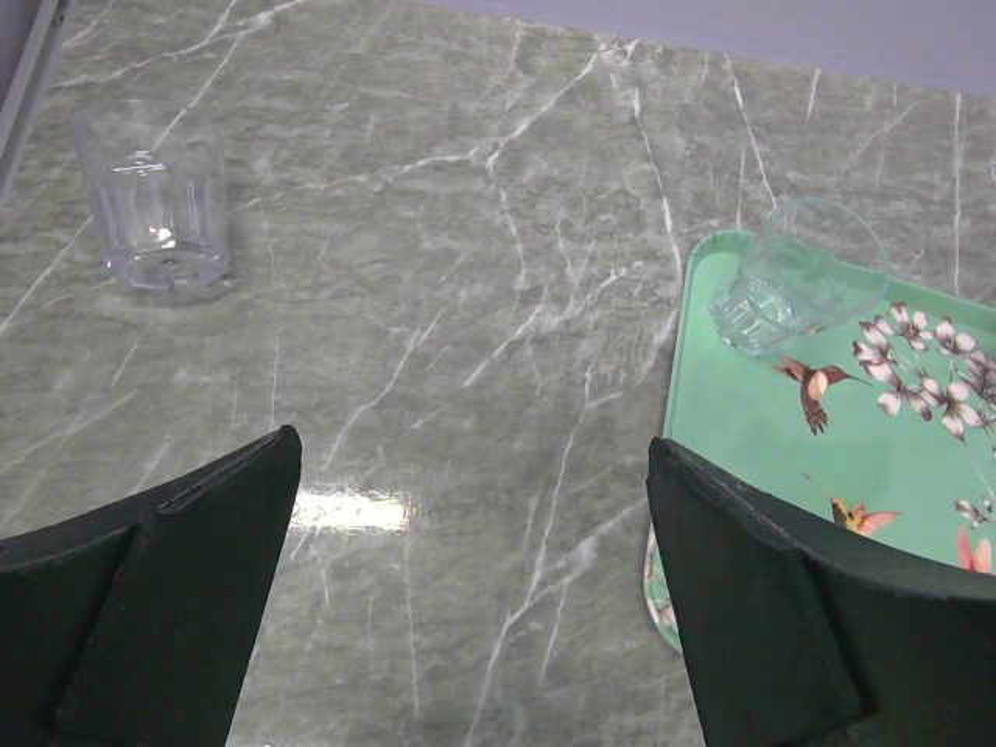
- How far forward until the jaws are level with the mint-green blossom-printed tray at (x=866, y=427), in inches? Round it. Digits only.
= 7
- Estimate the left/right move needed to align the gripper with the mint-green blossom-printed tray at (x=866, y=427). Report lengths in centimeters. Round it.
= 27 to the right
